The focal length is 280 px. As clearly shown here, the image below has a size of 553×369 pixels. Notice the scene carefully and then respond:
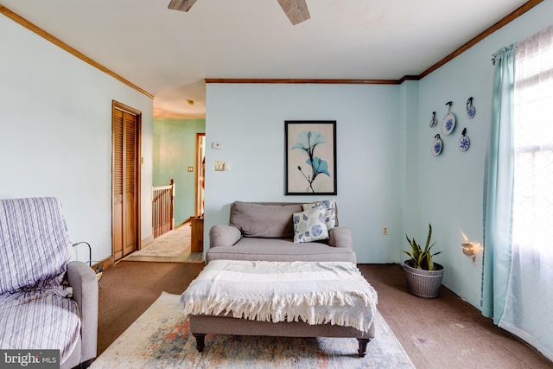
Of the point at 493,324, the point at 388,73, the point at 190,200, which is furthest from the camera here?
the point at 190,200

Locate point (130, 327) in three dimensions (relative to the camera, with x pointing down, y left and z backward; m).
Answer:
(1.09, 1.11, -2.13)

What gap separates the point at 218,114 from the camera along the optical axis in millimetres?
3678

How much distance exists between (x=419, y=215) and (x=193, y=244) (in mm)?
3181

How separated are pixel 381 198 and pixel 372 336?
2.24m

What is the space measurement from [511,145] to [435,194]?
1176mm

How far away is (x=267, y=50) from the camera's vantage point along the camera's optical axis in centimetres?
282

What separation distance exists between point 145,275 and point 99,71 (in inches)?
96.3

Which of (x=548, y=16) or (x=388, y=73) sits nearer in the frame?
(x=548, y=16)

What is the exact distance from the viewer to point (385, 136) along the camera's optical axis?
12.2 feet

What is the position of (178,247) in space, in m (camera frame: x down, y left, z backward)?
(1.01, 1.58, -4.51)

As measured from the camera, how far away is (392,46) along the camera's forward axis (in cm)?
273

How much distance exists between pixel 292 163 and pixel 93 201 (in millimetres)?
2409

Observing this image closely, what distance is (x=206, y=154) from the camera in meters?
3.68

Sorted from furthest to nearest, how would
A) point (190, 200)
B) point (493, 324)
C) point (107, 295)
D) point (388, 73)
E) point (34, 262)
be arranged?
1. point (190, 200)
2. point (388, 73)
3. point (107, 295)
4. point (493, 324)
5. point (34, 262)

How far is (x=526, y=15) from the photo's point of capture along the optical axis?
205 centimetres

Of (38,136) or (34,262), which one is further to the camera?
(38,136)

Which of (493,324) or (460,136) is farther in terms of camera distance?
(460,136)

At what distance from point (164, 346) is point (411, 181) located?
3211 millimetres

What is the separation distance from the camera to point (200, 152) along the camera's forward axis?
674cm

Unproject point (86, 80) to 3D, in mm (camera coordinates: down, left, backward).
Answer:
(-1139, 2084, -3082)

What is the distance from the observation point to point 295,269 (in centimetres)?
212

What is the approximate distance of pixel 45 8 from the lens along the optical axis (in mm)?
2141
